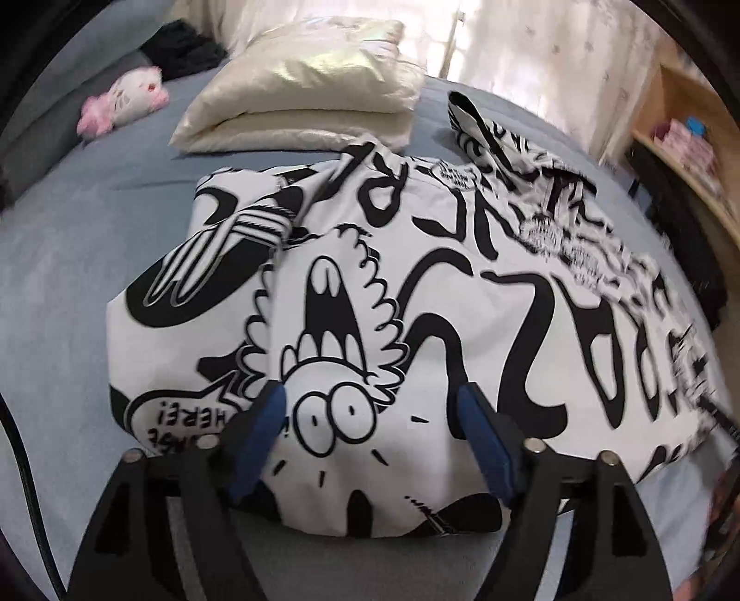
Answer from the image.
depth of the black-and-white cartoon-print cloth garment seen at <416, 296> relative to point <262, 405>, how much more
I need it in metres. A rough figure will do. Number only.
0.07
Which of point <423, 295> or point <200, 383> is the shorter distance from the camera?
point <200, 383>
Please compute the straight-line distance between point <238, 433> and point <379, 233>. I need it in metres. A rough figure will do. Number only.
0.15
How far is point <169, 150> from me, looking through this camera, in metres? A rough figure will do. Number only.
0.26
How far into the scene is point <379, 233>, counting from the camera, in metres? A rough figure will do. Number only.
0.18
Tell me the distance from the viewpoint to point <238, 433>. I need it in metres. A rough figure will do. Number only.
0.07
